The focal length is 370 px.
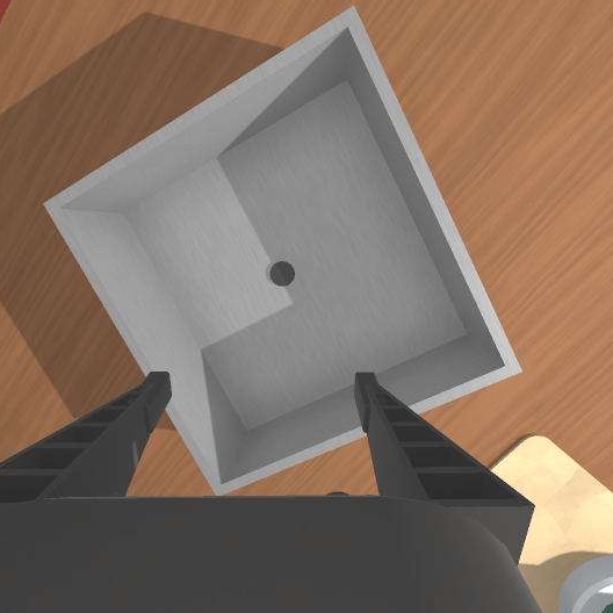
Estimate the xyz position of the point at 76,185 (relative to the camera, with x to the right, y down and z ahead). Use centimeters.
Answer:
(-13.6, -7.2, 21.9)

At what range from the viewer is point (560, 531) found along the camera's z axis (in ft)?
1.006

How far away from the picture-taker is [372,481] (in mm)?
317

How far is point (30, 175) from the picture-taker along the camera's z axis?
29.4 cm

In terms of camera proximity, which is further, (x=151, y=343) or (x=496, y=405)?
(x=496, y=405)

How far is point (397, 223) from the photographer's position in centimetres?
27.1

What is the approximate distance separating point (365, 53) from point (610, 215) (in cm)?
20.4

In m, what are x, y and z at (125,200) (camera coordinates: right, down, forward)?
(-0.129, -0.076, 0.265)

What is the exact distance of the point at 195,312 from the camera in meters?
0.300

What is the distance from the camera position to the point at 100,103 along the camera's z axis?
10.94 inches

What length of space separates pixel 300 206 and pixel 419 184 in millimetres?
99

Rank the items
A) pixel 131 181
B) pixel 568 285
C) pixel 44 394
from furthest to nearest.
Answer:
pixel 44 394, pixel 568 285, pixel 131 181

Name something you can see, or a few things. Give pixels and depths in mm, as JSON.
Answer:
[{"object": "bin", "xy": [308, 204], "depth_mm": 275}, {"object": "coin", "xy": [282, 273], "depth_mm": 285}]

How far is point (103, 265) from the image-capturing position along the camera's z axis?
239 mm

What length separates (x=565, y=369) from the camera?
0.283 meters

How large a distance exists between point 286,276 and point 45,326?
214 millimetres

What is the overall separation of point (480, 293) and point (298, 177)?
14.8 cm

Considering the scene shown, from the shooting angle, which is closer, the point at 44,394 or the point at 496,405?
the point at 496,405
